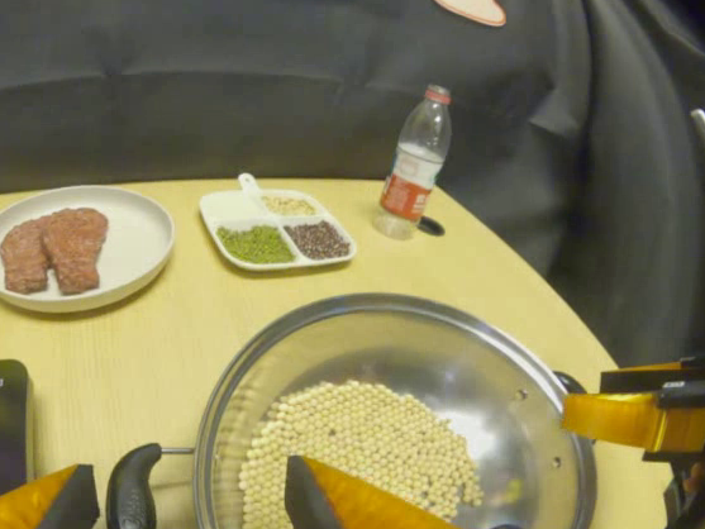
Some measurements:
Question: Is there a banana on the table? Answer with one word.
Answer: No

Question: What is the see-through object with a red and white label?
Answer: It is a plastic bottle.

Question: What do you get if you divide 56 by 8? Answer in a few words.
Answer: You get seven.

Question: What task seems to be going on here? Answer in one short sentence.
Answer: A gripper seems to be handling ingredients for a cooking task.

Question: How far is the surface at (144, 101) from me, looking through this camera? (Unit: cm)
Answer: 44.1

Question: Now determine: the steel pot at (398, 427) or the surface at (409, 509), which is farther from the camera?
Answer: steel pot at (398, 427)

